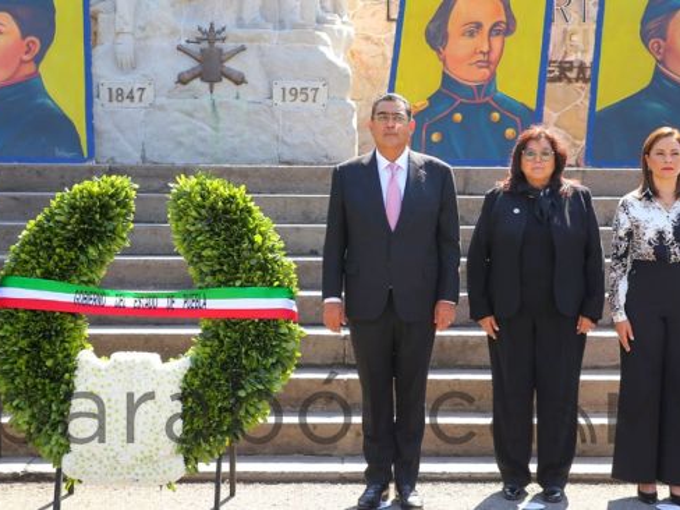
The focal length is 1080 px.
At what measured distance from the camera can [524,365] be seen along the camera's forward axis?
15.5 ft

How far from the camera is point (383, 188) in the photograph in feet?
15.4

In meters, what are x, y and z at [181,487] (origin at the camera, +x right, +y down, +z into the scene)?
(-0.74, 1.09, 5.06)

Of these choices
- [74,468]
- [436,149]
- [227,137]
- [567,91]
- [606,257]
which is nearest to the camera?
[74,468]

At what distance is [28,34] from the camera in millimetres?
8955

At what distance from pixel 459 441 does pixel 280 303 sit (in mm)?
1493

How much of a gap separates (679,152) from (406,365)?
150 cm

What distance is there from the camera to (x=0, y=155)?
8.98 m

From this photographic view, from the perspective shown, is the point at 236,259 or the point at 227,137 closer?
the point at 236,259

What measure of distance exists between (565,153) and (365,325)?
1.19 metres

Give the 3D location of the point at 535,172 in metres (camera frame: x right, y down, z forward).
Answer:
(0.86, -0.36, 4.73)

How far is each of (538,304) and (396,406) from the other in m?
0.76

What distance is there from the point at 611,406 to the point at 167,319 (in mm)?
2511

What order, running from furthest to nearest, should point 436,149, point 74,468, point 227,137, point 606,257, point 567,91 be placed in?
point 567,91 > point 436,149 > point 227,137 > point 606,257 > point 74,468

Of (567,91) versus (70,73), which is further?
(567,91)

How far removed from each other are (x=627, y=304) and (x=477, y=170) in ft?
9.98

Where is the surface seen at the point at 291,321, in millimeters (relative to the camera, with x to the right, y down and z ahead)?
(-203, 280, 4566)

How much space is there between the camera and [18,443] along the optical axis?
5.37 meters

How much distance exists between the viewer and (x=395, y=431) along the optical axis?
4684mm

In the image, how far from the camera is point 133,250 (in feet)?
22.3

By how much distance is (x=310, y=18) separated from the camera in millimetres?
8747

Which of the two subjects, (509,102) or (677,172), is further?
(509,102)

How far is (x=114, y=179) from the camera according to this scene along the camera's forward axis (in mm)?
4621
